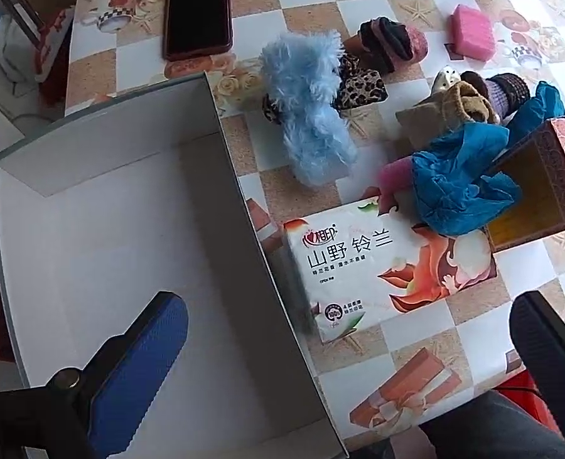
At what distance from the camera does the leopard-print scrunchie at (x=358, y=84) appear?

Approx. 33 cm

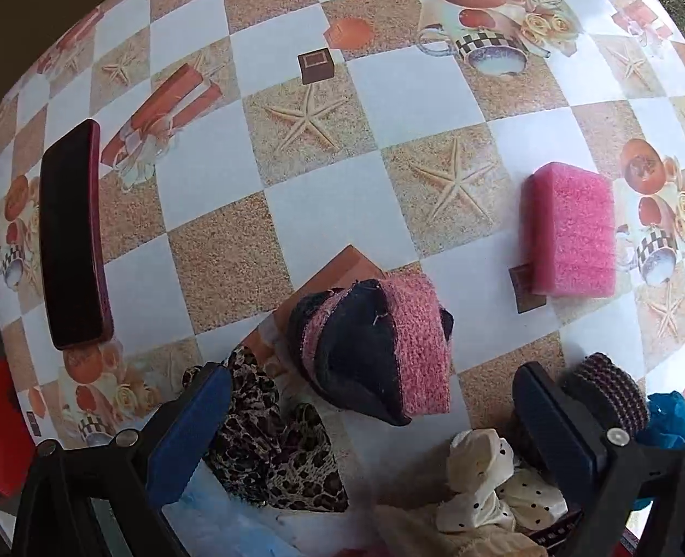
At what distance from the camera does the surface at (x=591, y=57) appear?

Approx. 15 cm

